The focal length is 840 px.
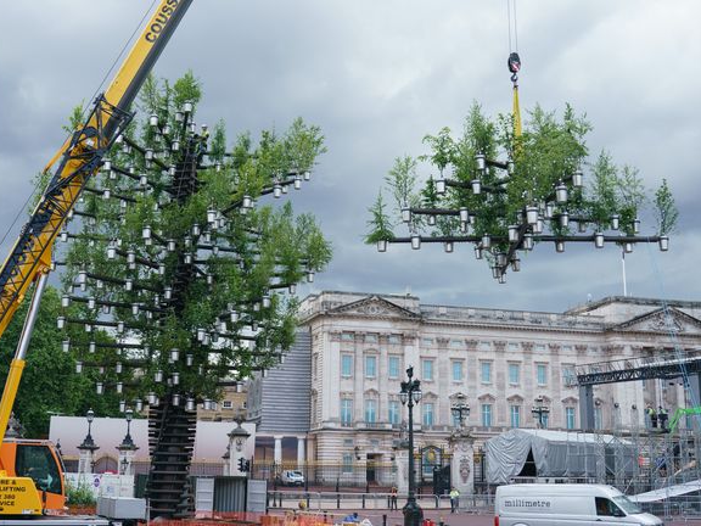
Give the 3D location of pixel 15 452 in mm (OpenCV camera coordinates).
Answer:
(-7636, 4309, 18989)

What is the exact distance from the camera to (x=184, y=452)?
81.2 ft

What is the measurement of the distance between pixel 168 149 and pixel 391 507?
28.8 metres

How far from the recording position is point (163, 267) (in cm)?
2502

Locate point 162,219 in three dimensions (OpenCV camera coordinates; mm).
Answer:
(-5451, -1253, 24253)

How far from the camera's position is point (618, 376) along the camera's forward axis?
5354cm

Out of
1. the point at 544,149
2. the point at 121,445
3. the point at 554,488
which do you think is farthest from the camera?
the point at 121,445

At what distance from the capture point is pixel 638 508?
932 inches

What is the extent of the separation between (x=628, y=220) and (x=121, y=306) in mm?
14650

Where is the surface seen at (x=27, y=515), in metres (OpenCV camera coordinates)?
(-6.23, 4.87, 16.08)

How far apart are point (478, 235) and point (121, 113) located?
8832 millimetres

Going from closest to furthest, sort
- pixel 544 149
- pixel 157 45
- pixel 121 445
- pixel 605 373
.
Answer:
1. pixel 544 149
2. pixel 157 45
3. pixel 121 445
4. pixel 605 373

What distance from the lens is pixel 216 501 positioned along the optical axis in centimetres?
2457

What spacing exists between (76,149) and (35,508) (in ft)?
26.0

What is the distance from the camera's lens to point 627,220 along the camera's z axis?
693 inches

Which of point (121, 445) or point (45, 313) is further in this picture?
point (45, 313)

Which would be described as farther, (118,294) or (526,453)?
(526,453)

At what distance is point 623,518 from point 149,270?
50.7ft

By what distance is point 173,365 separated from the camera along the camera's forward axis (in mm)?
24213

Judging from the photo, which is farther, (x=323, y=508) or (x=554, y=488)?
(x=323, y=508)

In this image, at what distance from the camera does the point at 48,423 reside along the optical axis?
179 feet

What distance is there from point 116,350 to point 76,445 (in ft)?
71.2

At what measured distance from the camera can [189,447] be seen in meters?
25.1
